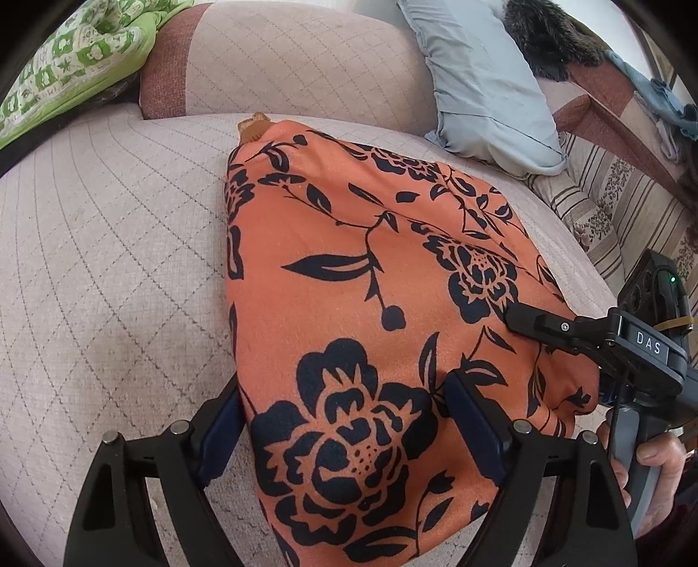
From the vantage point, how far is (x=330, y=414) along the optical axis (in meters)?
0.087

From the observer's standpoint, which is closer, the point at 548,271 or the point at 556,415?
the point at 556,415

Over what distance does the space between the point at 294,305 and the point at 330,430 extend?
47 mm

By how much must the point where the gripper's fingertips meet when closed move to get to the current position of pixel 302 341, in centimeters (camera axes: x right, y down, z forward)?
(-1.6, -2.0, -3.6)

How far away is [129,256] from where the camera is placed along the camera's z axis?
0.477ft

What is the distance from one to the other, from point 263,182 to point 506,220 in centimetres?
19.6

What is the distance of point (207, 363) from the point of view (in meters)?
0.131

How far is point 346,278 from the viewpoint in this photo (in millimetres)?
109

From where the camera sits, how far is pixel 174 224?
0.559 ft

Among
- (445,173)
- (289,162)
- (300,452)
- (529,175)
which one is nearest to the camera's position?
(300,452)

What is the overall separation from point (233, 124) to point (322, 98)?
16.5 cm

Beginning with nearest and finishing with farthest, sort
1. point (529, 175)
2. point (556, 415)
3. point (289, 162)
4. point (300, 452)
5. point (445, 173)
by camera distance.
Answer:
point (300, 452), point (556, 415), point (289, 162), point (445, 173), point (529, 175)

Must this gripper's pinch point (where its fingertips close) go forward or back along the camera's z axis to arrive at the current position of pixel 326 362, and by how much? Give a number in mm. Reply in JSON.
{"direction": "back", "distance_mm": 38}

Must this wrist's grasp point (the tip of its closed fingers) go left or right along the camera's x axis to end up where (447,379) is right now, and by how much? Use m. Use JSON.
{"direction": "right", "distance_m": 0.042}

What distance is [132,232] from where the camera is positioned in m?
0.155

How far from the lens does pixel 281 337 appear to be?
3.70 inches

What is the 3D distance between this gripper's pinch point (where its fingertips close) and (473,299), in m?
0.077

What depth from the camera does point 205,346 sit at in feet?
0.445

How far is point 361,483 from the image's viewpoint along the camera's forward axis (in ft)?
0.263

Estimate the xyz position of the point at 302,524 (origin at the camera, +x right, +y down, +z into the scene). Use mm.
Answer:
(-16, 80, 71)

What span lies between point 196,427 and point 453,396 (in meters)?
0.095

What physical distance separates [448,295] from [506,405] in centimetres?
6.3

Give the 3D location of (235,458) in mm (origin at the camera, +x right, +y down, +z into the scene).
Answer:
(-56, 79, 110)

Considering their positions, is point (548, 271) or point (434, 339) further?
point (548, 271)

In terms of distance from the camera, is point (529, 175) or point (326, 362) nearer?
point (326, 362)

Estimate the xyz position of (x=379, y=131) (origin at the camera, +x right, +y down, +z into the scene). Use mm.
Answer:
(53, -280, 380)

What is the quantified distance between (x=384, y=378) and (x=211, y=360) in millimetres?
95
